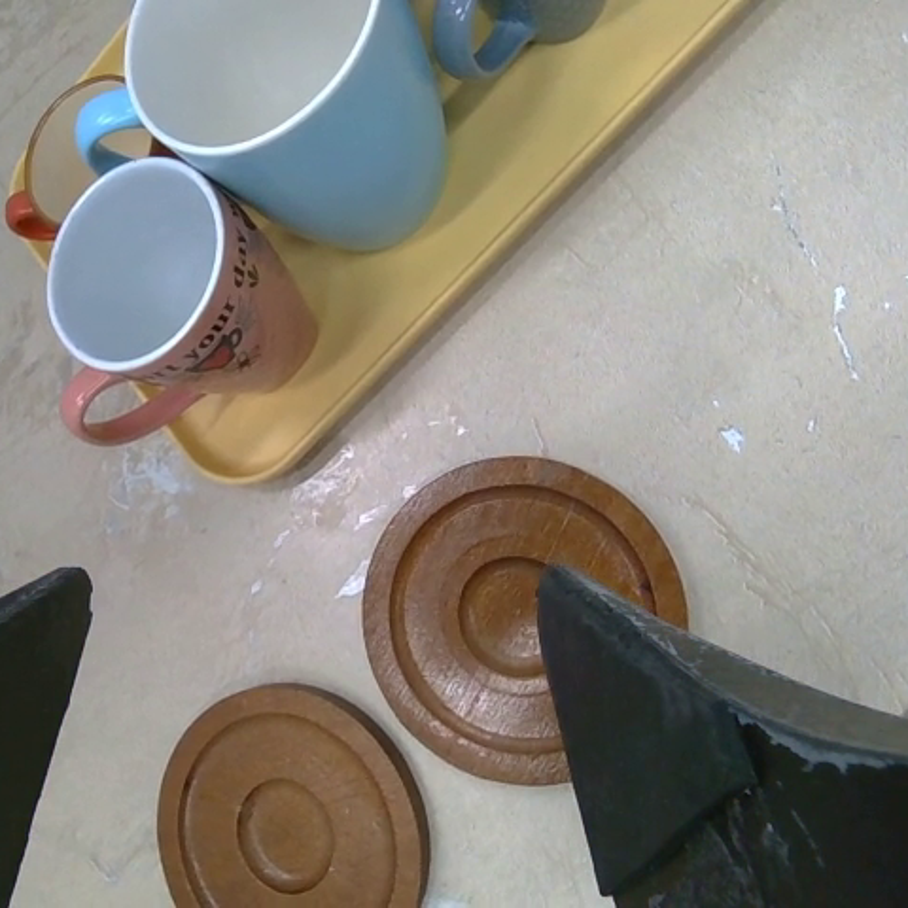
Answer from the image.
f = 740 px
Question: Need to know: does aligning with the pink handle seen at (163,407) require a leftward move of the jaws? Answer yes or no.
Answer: Yes.

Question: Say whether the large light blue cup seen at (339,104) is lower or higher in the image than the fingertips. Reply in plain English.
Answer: In the image, the large light blue cup seen at (339,104) appears higher than the fingertips.

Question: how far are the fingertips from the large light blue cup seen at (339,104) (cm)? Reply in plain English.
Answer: The distance separating the large light blue cup seen at (339,104) from the fingertips is 12.9 cm.

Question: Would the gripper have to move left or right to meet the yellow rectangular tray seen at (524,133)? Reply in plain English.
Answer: With respect to the fingers, the yellow rectangular tray is located on the right.

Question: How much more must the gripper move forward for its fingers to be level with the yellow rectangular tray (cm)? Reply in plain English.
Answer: Projected onto the approach axis, the distance from the fingertips to the yellow rectangular tray comes to 19.5 cm.

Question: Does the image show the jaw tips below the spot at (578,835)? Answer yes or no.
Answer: No.

